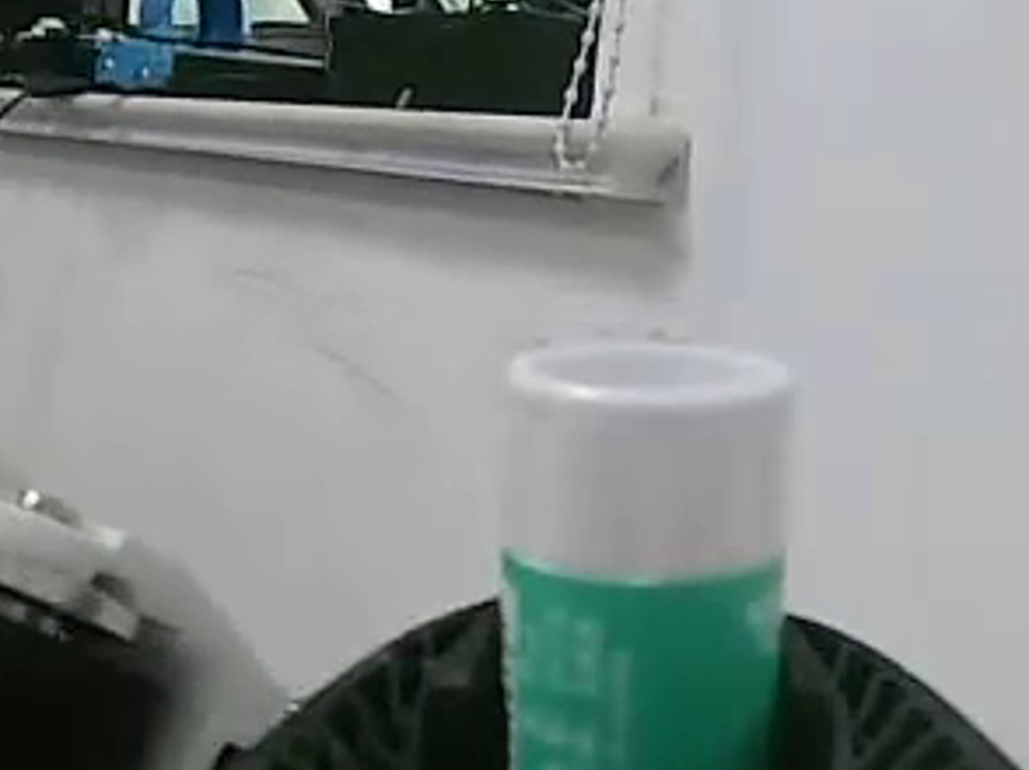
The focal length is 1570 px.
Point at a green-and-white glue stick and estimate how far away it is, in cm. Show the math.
Location: (645, 488)
Edges: (513, 750), (768, 758)
Size in the image = √((768 - 513)² + (758 - 750)²) = 255 px
Actual size ≈ 1.9 cm
Distance = focal length · actual size / size in the image = 1570 · 1.9 / 255 = 11.7 cm
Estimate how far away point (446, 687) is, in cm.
11.7
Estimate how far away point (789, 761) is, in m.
0.121
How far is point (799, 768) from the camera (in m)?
0.120
